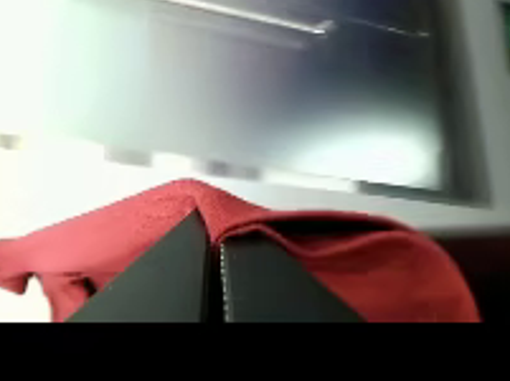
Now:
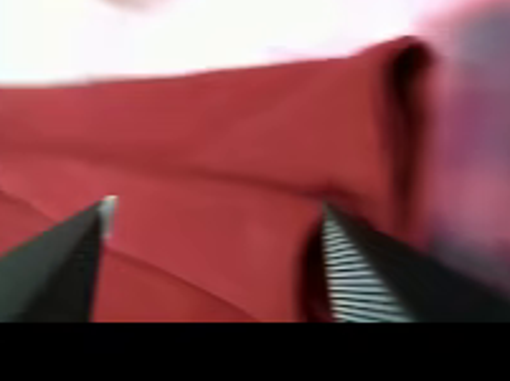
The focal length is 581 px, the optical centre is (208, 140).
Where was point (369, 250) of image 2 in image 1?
on the gripper
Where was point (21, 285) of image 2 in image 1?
on the gripper
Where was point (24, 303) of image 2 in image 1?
on the gripper
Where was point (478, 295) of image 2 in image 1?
on the gripper
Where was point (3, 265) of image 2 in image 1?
on the gripper
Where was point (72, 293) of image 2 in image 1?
on the gripper
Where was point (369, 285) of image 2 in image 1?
on the gripper
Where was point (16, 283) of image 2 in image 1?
on the gripper
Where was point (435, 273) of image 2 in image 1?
on the gripper
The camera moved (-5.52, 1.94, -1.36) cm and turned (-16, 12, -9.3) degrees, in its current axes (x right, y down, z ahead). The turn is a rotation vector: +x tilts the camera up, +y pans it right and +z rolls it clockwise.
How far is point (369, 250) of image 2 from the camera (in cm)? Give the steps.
Match in image 1: it moves with the camera, so can't triangulate
Depth by eye ≈ 15.6 cm
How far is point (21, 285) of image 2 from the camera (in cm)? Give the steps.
Match in image 1: it moves with the camera, so can't triangulate
Depth by eye ≈ 14.6 cm
